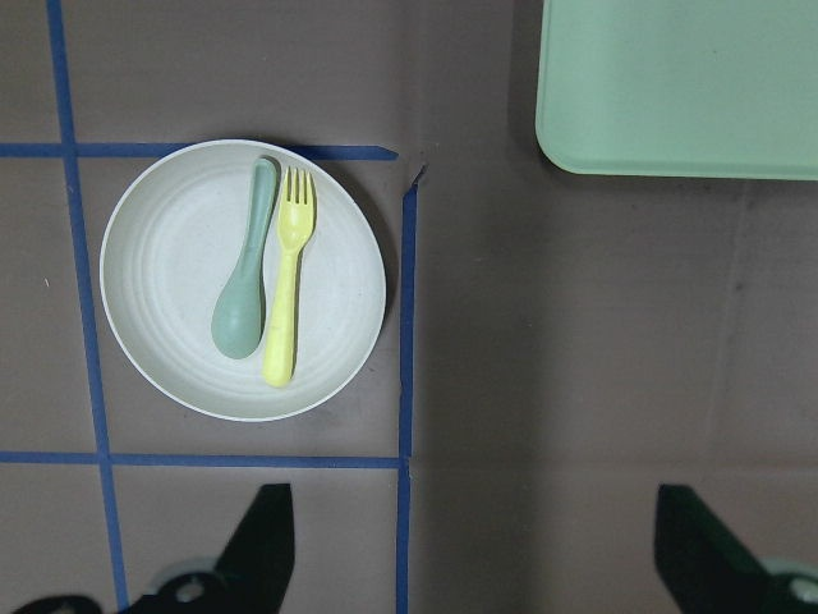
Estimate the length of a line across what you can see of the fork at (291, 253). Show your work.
Actual size ≈ 16.2 cm
Opposite edges: (276, 386), (301, 170)
Size in pixels = sqrt((301 - 276)^2 + (386 - 170)^2) = 217 px
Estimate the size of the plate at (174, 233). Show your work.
Actual size ≈ 20.2 cm
Opposite edges: (101, 280), (384, 280)
Size in pixels = 384 - 101 = 283 px
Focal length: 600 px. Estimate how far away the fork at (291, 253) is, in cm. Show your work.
Depth = focal length * actual size / size in pixels = 600 * 16.2 / 217 = 44.8 cm
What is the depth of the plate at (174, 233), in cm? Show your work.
Depth = focal length * actual size / size in pixels = 600 * 20.2 / 283 = 42.8 cm
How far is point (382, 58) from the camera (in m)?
0.410
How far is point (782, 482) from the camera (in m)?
0.491
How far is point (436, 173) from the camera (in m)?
0.430
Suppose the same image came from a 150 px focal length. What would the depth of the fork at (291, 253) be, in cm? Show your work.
Depth = focal length * actual size / size in pixels = 150 * 16.2 / 217 = 11.2 cm
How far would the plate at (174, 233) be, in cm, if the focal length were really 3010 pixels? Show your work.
Depth = focal length * actual size / size in pixels = 3010 * 20.2 / 283 = 214.8 cm
